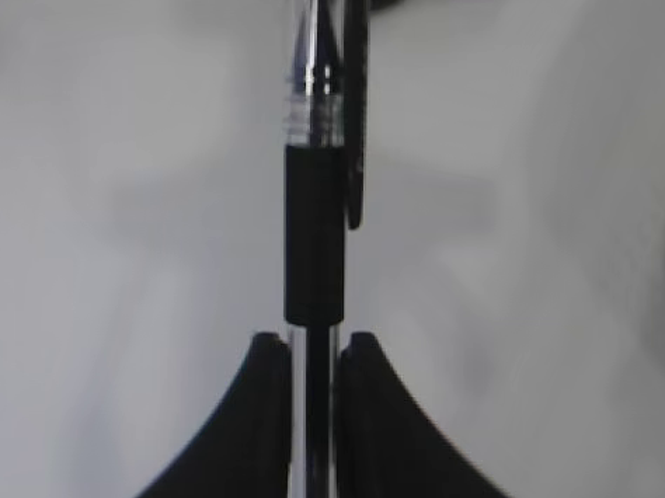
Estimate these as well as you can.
how far is it the surface at (575, 397) to the surface at (399, 126)
A rough figure will do.
I'd say 137 mm.
If you measured straight from the surface at (654, 96) to the pen at (319, 237) with a ruler, what would you get? A rough figure will do.
About 268 mm apart.
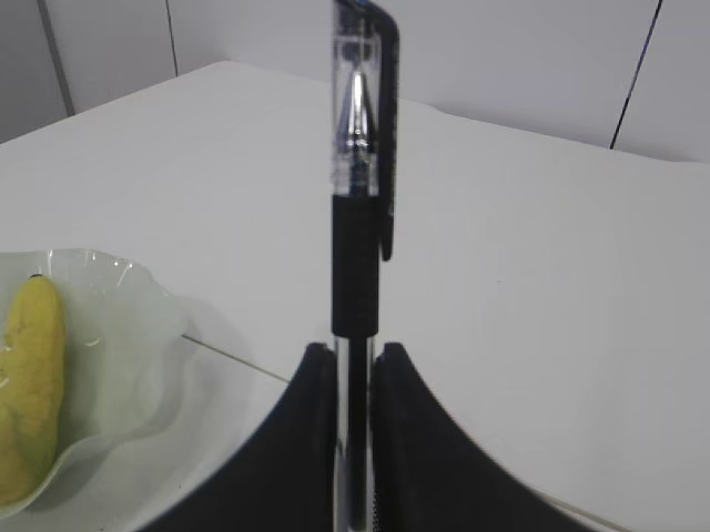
how far is it the surface at (392, 439) to the plate at (100, 333)
A rough figure will do.
I'd say 384 mm.
If you measured straight from the pen at (357, 200) to the surface at (652, 420) with a ruler, what would you get? A rough figure will do.
About 363 mm apart.
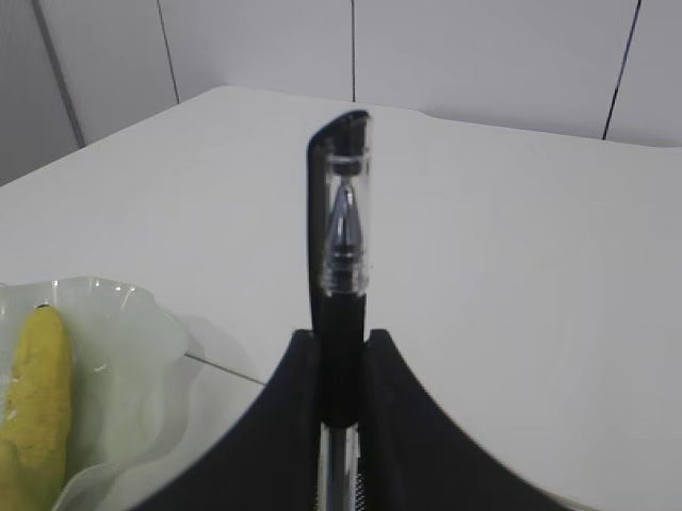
how far is it the black-capped pen at (341, 224) to the surface at (141, 115)
A rough figure will do.
I'd say 1198 mm.
If you measured straight from the surface at (565, 291) to the banana at (37, 405) with a ruler, what would you get? A rough figure will do.
About 415 mm apart.
